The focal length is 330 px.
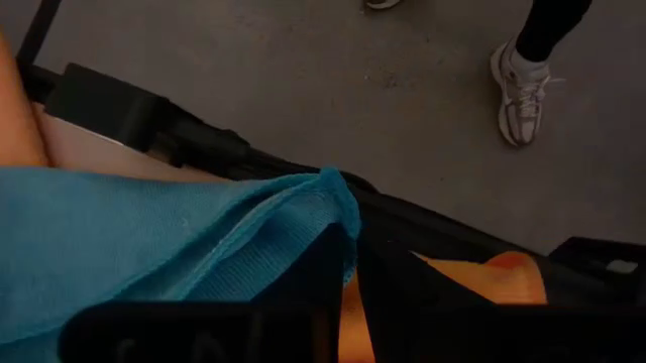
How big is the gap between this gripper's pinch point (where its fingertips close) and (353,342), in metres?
0.041

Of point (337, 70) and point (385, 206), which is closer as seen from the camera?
point (385, 206)

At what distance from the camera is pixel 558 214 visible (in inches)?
36.22

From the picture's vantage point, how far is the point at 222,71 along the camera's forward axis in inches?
40.56

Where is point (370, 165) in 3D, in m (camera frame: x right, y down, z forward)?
(0.135, -0.055, 0.973)

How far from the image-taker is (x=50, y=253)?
148 millimetres

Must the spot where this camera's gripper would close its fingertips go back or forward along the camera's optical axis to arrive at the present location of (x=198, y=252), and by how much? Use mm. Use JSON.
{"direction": "forward", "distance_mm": 26}

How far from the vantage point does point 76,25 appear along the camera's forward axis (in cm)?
109.9

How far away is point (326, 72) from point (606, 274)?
0.937 meters

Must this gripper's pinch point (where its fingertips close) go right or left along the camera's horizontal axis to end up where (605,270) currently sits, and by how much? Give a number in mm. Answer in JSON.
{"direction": "right", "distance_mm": 127}

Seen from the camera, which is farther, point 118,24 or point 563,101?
point 118,24

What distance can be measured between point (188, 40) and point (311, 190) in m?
1.124

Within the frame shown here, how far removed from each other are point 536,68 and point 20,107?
1.000 metres

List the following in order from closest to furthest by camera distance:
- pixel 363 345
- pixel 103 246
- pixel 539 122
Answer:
pixel 363 345 < pixel 103 246 < pixel 539 122

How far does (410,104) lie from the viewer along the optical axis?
973mm

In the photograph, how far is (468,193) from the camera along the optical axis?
94.4cm

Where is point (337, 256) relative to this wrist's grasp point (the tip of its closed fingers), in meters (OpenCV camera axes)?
(-0.007, -0.001, -0.029)

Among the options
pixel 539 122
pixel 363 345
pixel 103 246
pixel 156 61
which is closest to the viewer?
pixel 363 345

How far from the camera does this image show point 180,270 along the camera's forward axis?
135mm

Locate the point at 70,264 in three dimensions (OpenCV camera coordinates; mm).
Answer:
(-116, 36, 146)

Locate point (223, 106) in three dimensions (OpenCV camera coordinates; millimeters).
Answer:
(-320, -246, 1024)

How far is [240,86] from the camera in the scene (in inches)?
40.23

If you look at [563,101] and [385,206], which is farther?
[563,101]

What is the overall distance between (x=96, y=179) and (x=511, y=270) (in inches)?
7.44

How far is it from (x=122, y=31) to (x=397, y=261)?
4.346 feet

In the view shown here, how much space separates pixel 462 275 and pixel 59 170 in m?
0.193

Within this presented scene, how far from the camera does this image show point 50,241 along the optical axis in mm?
150
